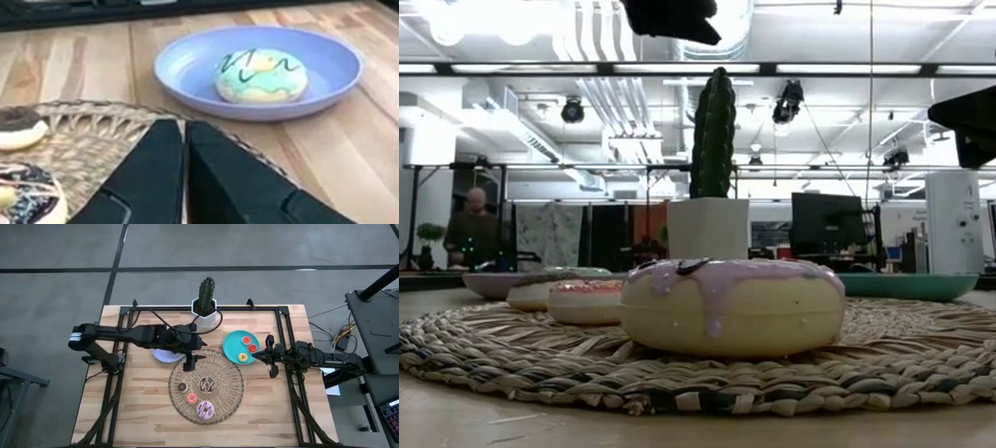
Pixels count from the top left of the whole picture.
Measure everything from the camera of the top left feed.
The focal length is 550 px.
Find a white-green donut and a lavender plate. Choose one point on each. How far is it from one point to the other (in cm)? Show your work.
White-green donut: pixel (260, 73), depth ≈ 49.2 cm
Lavender plate: pixel (175, 68), depth ≈ 56.2 cm
Offset in the image plane ≈ 7.1 cm
Depth offset = 56.2 − 49.2 = 7.0 cm
Total distance = √(offset in the image plane² + depth offset²) = √(7.1² + 7.0²) = 10.0 cm
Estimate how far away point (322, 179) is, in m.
0.39
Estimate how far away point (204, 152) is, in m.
0.09
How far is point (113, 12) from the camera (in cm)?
75.9
